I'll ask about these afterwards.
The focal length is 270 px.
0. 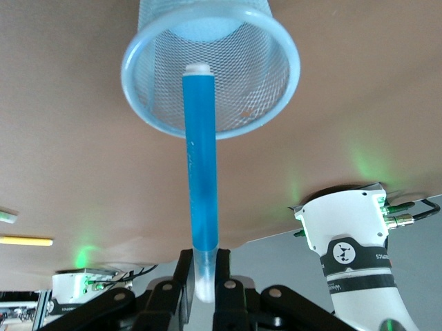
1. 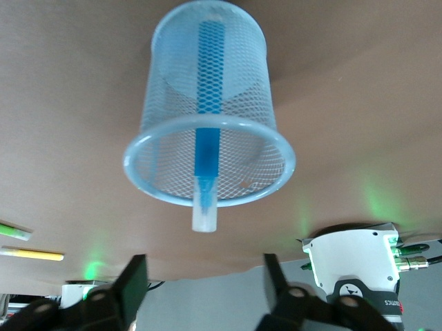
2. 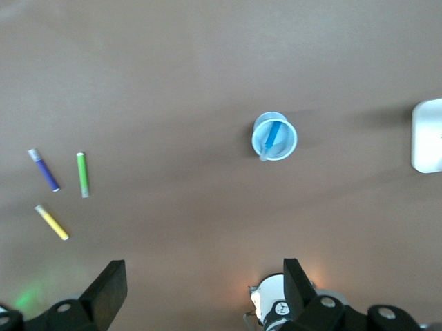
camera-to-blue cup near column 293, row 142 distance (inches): 22
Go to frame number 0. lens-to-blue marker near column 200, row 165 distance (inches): 5
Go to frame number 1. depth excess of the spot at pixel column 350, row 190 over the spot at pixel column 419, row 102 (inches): 6
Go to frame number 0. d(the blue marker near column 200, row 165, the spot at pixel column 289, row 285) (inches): 32
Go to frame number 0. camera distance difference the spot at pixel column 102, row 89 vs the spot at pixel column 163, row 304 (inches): 6
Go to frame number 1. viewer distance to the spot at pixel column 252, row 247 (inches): 25
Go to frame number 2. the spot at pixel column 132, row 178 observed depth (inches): 29
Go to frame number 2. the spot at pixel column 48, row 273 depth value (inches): 35
